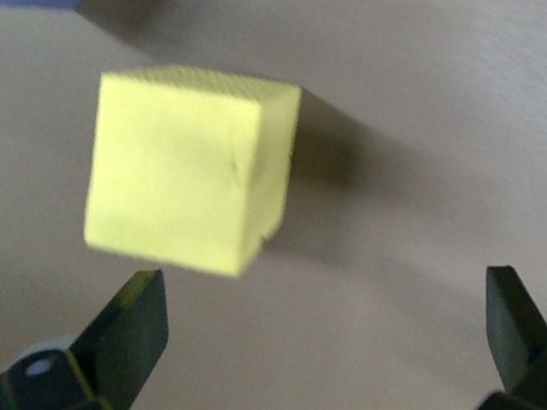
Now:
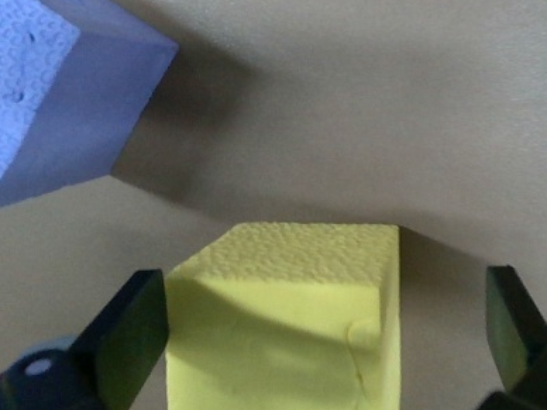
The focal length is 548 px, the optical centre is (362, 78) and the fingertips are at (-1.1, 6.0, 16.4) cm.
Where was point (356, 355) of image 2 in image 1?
[236, 151]
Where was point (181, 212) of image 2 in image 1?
[129, 50]
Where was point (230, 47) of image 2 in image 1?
out of view
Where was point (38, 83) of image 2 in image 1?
out of view
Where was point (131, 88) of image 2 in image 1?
out of view
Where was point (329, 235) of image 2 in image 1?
[240, 80]
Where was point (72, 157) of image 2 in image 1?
out of view
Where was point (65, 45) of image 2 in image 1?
out of view
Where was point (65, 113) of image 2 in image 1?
out of view
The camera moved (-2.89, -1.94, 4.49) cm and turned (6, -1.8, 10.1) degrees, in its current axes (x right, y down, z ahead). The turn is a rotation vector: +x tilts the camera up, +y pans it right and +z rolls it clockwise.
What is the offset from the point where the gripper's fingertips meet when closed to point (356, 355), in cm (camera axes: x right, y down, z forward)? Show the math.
In image 1: (236, 151)
Lens distortion: small
Without the rotation = (236, 151) rotated by (-6, 1.8, -10.1) degrees = (271, 229)
Disparity in y = 229 − 355 = -126 px
Pixels from centre = 229 − 78 = 151 px
Depth = (focal length × move down − pixels from centre × move ahead) / disparity = (548 × (-1.94) − 151 × 4.49) / (-126) = (-1063.12 − 677.99) / (-126) = -1741.11 / (-126) = 13.8 cm
Right of the camera = (x − centre x) × depth / focal length = (356 − 362) × 13.8 / 548 = -0.2 cm
Down from the camera = (y − centre y) × depth / focal length = (355 − 78) × 13.8 / 548 = 7.0 cm
From the fingertips = (right, down, depth) − fingertips = (-0.2, 7.0, 13.8) − (-1.1, 6.0, 16.4) = (0.9, 1.0, -2.6) cm
Between the fingers? maybe
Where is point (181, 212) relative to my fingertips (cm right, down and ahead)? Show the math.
In image 1: (129, 50)
Lens distortion: small
Without the rotation = (129, 50) rotated by (-6, 1.8, -10.1) degrees = (152, 147)
Disparity in y = 147 − 212 = -65 px
Pixels from centre = 147 − 78 = 69 px
Depth = (focal length × move down − pixels from centre × move ahead) / disparity = (548 × (-1.94) − 69 × 4.49) / (-65) = (-1063.12 − 309.81) / (-65) = -1372.93 / (-65) = 21.1 cm
Right of the camera = (x − centre x) × depth / focal length = (181 − 362) × 21.1 / 548 = -7.0 cm
Down from the camera = (y − centre y) × depth / focal length = (212 − 78) × 21.1 / 548 = 5.2 cm
From the fingertips = (right, down, depth) − fingertips = (-7.0, 5.2, 21.1) − (-1.1, 6.0, 16.4) = (-5.9, -0.8, 4.7) cm
Between the fingers? no
